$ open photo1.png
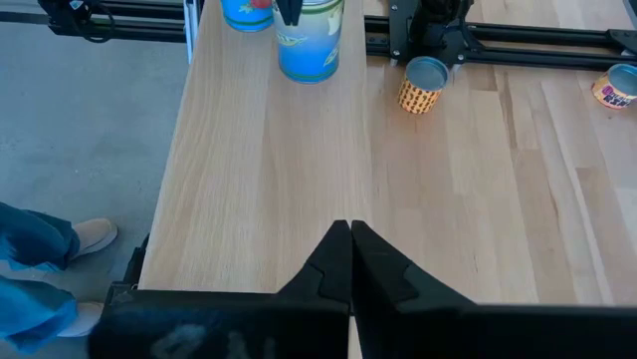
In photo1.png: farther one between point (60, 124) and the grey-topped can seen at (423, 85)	point (60, 124)
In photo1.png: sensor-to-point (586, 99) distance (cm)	53
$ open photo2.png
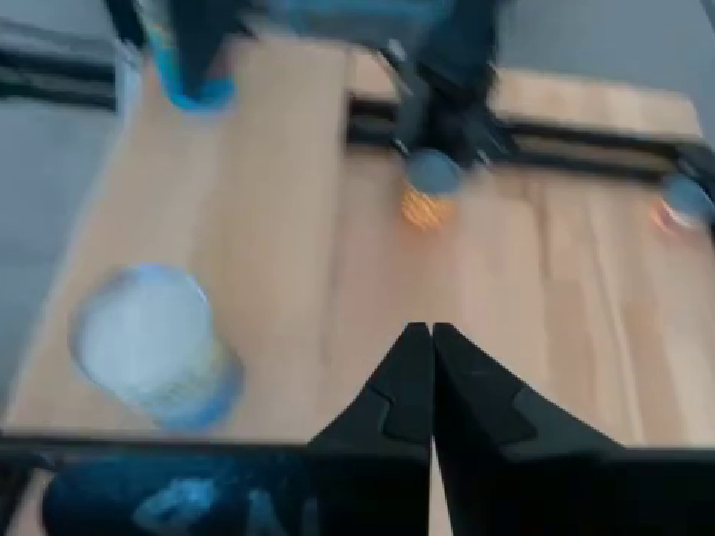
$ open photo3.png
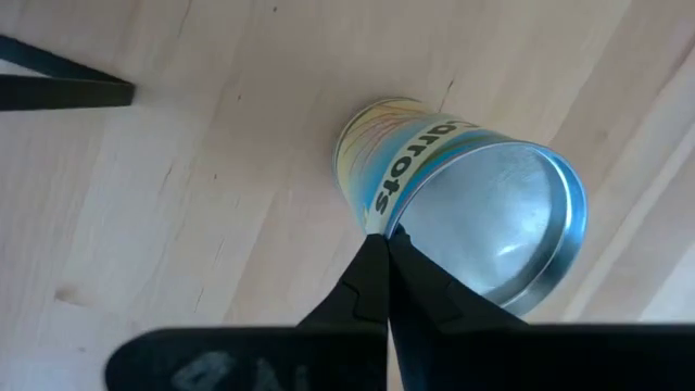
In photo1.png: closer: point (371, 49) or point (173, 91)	point (371, 49)
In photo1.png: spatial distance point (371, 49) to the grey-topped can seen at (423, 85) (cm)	13
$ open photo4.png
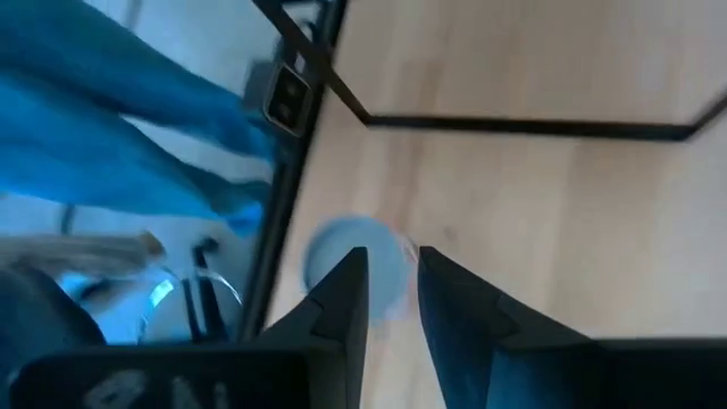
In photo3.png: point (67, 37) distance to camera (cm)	17
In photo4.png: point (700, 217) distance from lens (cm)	20
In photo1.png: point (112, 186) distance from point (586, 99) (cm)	150
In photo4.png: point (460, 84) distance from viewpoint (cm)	27
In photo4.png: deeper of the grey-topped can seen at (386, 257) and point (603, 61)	point (603, 61)
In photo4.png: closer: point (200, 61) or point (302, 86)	point (302, 86)
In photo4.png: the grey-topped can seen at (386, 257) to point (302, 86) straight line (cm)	16
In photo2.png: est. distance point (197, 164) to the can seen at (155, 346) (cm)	22
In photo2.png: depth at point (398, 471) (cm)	3
